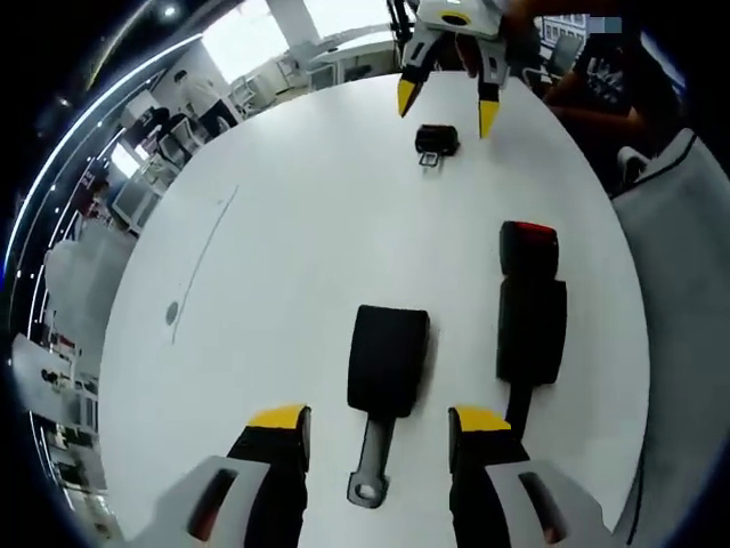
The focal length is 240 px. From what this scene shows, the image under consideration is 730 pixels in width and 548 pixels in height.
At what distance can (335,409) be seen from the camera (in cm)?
17.3

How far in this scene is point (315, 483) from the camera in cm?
14.9

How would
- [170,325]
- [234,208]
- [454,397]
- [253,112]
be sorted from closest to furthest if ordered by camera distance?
[454,397] → [170,325] → [234,208] → [253,112]

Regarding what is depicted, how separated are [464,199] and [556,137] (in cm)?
23.0

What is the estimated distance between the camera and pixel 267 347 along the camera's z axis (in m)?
0.21

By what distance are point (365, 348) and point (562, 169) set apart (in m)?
0.31

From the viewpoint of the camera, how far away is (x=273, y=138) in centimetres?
40.4

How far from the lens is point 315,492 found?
0.15 m

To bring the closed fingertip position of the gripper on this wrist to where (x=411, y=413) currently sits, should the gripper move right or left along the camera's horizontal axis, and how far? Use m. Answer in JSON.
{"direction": "right", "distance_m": 0.021}

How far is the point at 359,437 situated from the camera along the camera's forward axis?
0.524 feet

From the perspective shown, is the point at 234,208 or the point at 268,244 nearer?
the point at 268,244

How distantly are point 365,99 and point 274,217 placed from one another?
1.101 feet

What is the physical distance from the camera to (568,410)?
126 millimetres

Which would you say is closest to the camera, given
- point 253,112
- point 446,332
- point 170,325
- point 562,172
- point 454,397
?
point 454,397

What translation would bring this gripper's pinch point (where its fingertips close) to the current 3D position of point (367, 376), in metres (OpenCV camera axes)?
(-0.010, -0.004, 0.036)

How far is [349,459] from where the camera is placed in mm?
154

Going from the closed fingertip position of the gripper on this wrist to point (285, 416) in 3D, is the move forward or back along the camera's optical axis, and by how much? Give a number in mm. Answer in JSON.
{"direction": "back", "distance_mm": 29}

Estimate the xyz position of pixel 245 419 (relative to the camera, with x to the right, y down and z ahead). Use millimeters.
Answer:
(-126, 122, 185)

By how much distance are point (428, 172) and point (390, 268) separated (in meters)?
0.13

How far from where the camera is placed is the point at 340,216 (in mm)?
249

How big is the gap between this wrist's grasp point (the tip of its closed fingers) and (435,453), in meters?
0.07

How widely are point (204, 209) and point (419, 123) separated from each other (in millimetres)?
414

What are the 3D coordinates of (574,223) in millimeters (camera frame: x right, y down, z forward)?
(202, -72, 180)

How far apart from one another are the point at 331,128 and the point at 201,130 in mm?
3002

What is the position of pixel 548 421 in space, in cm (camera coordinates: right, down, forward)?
(12.7, 9.6, 12.8)

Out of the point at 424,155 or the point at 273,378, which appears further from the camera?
the point at 424,155

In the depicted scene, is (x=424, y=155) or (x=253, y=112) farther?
(x=253, y=112)
